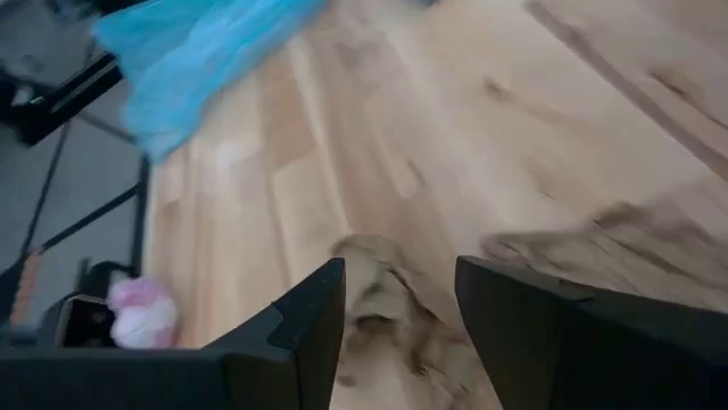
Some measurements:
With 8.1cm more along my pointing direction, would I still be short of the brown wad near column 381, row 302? no
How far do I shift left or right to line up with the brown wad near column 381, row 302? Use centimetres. Looks like 0.3cm to the left.
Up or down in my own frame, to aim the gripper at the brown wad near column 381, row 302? Shift down.
